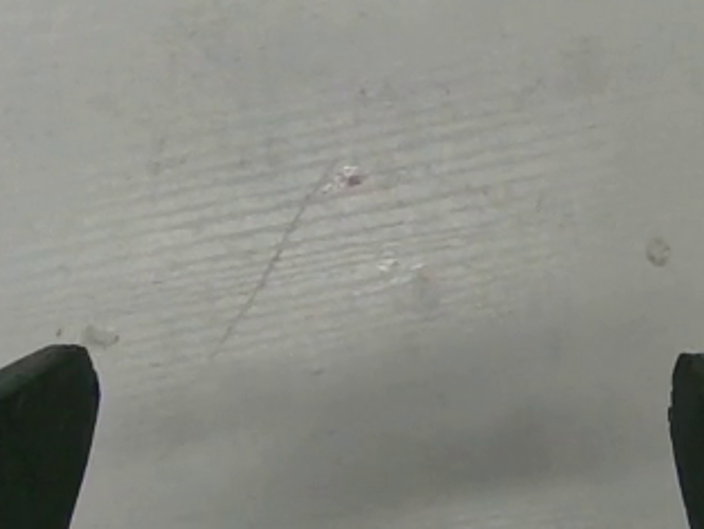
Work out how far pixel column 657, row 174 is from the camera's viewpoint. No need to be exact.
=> 24 cm
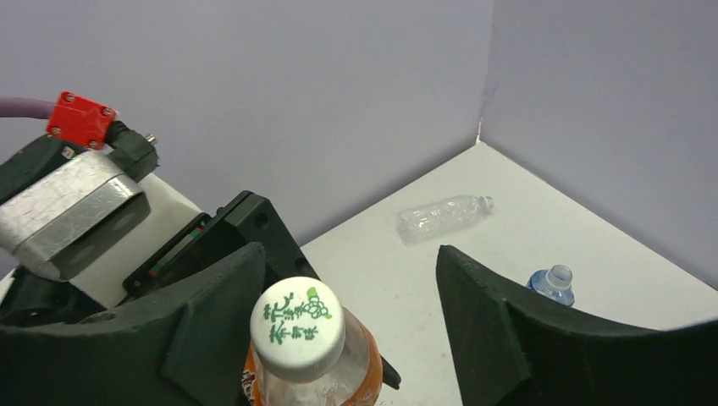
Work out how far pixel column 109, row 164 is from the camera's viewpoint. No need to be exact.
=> 13 cm
